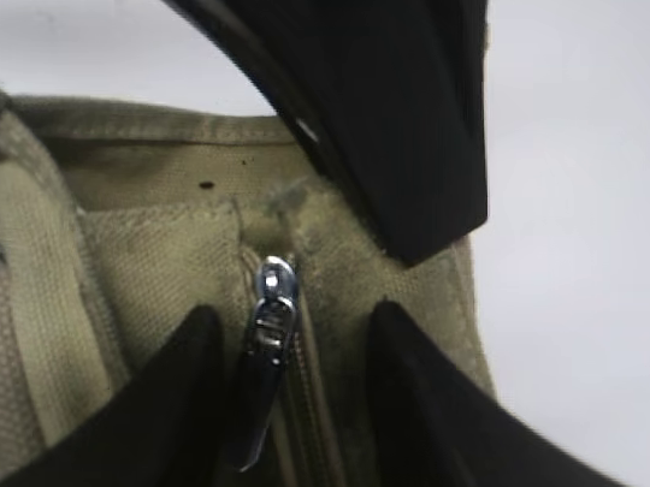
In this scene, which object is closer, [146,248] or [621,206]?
[146,248]

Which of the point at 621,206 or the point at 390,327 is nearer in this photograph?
the point at 390,327

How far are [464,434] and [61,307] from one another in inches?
2.60

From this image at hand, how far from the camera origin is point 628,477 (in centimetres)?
32.5

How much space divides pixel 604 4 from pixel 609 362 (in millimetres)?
241

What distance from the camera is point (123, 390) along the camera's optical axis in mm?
87

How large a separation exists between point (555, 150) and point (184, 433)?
333 mm

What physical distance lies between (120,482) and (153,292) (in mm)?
44

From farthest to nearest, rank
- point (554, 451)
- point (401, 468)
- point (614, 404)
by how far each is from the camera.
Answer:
point (614, 404) > point (401, 468) > point (554, 451)

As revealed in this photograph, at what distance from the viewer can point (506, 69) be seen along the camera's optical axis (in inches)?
14.67

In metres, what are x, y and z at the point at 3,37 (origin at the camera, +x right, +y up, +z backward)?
(-0.169, 0.108, -0.306)

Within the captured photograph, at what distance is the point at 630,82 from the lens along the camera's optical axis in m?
0.395

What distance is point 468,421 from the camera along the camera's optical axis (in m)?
0.079

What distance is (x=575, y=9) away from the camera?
400 millimetres

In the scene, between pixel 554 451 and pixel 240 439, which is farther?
pixel 240 439

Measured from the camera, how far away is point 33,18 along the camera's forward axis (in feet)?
1.027

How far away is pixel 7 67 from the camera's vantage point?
11.91 inches

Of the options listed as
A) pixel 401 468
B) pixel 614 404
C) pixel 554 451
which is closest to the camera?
pixel 554 451

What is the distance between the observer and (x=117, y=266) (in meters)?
0.103

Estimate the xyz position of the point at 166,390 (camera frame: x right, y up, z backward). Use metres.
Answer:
(-0.023, -0.022, -0.087)

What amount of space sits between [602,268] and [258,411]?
29.8 cm

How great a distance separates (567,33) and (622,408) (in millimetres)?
235

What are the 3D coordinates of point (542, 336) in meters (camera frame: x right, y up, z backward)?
(0.119, -0.051, -0.332)
